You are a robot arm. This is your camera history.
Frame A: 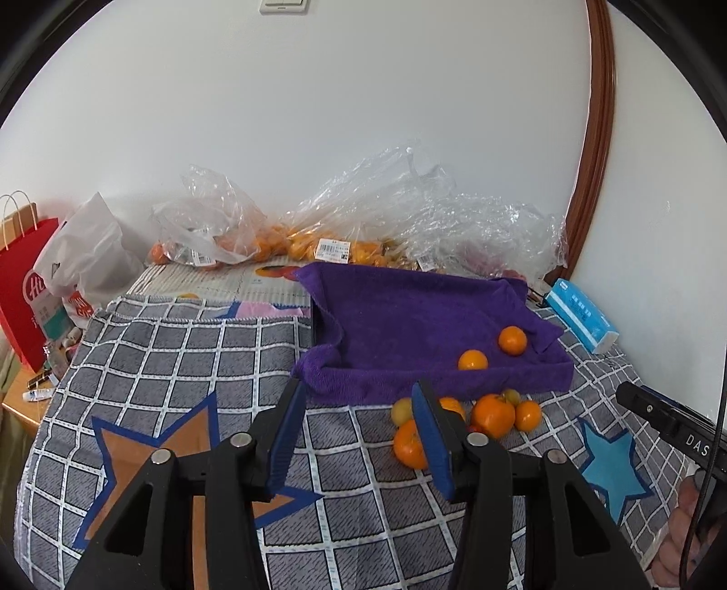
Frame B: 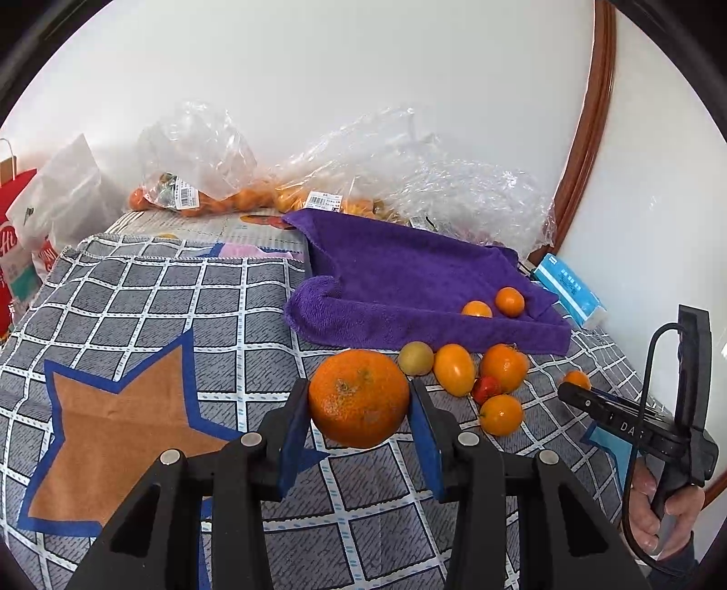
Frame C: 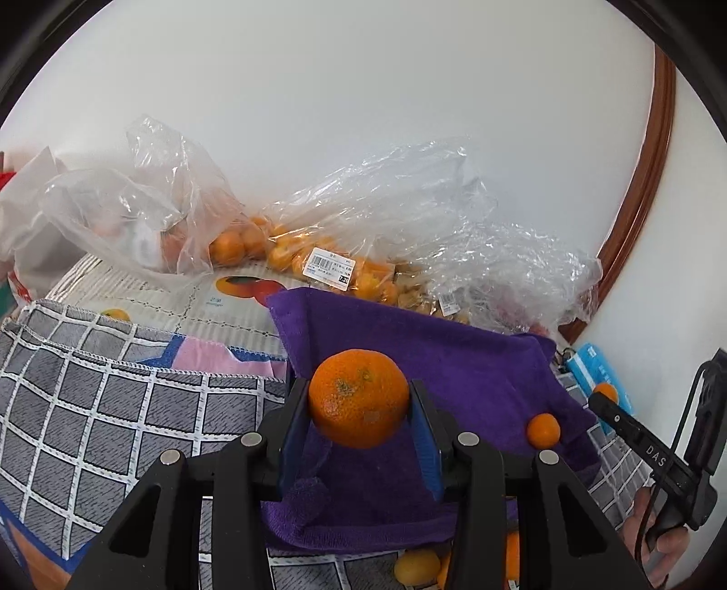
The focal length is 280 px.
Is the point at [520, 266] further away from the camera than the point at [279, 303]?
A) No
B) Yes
B
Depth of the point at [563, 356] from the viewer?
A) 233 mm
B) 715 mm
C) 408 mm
C
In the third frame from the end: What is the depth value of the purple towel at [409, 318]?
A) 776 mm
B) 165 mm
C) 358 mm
C
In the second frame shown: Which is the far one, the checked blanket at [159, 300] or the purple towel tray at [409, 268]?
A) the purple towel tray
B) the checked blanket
A
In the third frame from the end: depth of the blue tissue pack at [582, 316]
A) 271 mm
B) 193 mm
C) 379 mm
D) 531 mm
C
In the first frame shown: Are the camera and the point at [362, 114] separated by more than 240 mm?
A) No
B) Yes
B
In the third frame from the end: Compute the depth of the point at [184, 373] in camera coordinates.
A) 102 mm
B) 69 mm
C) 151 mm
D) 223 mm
D
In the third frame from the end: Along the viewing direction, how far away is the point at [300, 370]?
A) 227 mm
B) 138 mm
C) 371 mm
A
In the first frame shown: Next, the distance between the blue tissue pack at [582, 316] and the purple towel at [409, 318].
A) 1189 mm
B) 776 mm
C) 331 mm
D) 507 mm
C
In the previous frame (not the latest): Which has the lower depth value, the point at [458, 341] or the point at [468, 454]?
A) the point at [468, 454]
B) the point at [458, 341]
A
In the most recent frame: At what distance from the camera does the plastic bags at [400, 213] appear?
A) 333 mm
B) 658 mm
A
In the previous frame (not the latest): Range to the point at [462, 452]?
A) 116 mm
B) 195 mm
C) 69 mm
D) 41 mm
C
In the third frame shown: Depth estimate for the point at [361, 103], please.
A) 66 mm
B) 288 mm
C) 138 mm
B
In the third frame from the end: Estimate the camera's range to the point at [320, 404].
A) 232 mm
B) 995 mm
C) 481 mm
A
